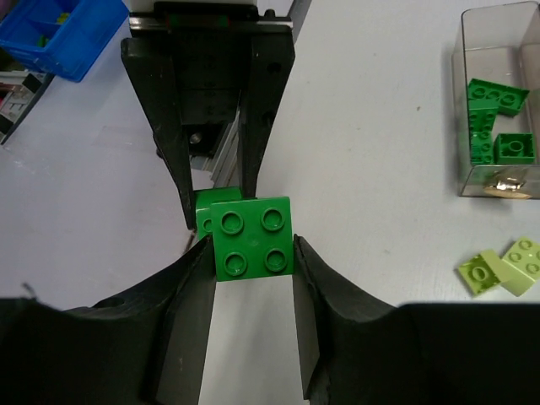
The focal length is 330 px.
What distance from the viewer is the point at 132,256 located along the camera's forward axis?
453mm

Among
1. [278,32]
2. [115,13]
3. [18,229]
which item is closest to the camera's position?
[278,32]

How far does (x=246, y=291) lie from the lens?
1.277 ft

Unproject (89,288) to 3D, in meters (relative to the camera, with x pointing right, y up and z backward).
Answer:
(-0.248, -0.112, -0.450)

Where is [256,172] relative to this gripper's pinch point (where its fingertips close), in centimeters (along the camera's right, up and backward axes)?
(-0.2, 3.9, -6.2)

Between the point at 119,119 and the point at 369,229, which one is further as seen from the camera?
the point at 119,119

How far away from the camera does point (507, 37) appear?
418 mm

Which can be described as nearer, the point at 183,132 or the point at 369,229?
the point at 183,132

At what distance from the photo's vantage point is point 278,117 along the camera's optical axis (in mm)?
490

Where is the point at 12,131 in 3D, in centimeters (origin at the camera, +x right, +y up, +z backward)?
(-53.2, 15.7, -67.3)

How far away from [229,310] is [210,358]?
0.179 feet

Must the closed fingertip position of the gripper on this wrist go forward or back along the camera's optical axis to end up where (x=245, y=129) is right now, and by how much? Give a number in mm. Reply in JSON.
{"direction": "forward", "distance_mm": 45}

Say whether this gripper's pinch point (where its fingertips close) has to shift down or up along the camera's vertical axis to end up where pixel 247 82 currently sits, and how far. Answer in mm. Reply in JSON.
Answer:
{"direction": "up", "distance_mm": 82}

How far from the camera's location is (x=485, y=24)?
0.406 m

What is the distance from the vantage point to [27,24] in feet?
2.355

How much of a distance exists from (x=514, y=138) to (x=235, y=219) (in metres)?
0.371

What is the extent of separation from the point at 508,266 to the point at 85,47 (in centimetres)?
80.1

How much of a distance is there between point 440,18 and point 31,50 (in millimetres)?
729

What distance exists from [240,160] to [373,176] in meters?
0.239

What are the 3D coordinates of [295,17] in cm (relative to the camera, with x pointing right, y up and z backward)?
(4.5, 33.7, -58.1)

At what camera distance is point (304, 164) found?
1.452 ft

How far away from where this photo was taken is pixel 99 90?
0.649m

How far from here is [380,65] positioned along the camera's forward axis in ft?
1.567

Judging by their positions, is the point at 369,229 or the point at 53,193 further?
the point at 53,193

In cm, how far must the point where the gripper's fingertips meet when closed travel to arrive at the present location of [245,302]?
25.4

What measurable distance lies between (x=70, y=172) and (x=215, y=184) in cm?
28.5

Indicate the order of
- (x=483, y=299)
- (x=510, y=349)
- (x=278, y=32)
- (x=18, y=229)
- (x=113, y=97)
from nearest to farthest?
1. (x=510, y=349)
2. (x=278, y=32)
3. (x=483, y=299)
4. (x=18, y=229)
5. (x=113, y=97)
